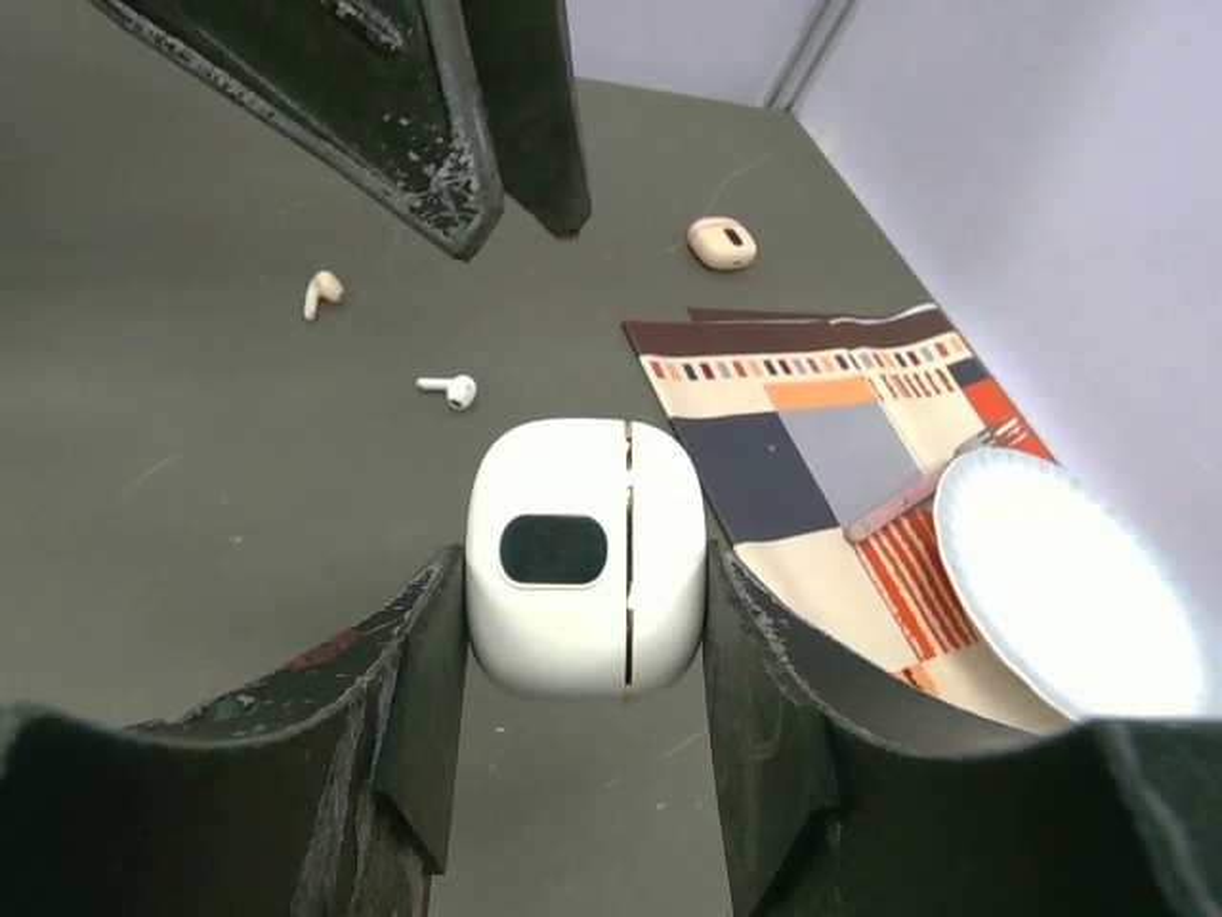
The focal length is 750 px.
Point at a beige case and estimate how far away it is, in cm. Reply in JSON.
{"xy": [724, 241], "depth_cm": 57.2}
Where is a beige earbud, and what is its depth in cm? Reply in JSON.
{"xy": [321, 291], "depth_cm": 41.8}
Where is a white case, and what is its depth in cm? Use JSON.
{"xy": [583, 554], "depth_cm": 13.0}
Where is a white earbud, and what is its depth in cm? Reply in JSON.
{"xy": [453, 392], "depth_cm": 40.9}
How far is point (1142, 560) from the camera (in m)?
0.50
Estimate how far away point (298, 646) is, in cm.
31.1
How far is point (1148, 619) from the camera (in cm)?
48.0
